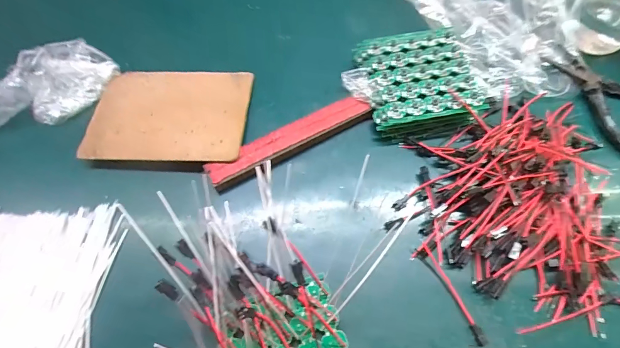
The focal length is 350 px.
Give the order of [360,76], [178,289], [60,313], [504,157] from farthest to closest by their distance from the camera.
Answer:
[360,76]
[504,157]
[60,313]
[178,289]

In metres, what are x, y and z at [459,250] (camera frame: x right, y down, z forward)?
(0.145, 0.074, 0.342)

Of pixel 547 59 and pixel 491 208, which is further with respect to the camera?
pixel 547 59

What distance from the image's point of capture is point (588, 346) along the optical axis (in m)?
0.309

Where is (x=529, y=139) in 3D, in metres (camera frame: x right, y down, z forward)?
(0.233, -0.036, 0.376)

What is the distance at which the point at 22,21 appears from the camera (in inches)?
19.35

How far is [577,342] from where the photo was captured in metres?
0.312

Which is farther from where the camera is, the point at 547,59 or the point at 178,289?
the point at 547,59

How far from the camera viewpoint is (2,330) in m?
0.300

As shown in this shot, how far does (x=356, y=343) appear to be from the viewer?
1.018 ft

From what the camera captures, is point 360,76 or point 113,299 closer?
point 113,299

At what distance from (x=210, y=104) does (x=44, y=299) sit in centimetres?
25.1

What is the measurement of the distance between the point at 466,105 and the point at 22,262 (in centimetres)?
46.6

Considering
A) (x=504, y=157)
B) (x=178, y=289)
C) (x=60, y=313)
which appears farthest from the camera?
(x=504, y=157)

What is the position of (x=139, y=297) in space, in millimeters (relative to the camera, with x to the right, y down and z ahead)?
(-162, 117, 335)

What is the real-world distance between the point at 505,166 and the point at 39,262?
1.525 feet

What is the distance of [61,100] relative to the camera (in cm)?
40.7

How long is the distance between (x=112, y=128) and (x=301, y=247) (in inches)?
9.78

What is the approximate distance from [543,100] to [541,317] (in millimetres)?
257

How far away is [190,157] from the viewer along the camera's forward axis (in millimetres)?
363

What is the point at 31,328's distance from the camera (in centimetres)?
30.4

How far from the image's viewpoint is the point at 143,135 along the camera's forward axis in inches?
15.14

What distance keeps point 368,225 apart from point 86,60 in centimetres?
38.9
